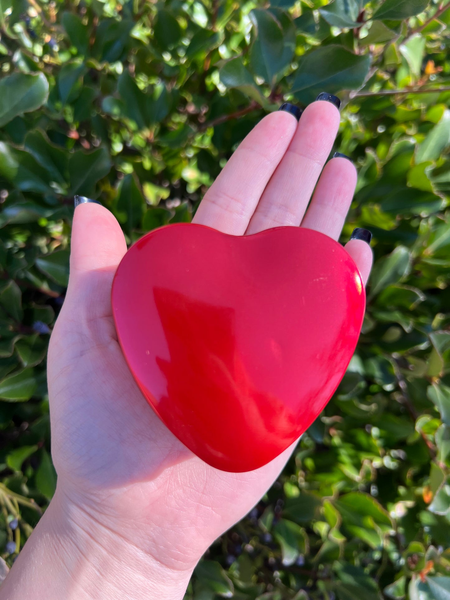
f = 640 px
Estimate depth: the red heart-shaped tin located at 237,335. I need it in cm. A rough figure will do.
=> approximately 24 centimetres
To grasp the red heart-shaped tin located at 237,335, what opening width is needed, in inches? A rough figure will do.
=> approximately 4 inches
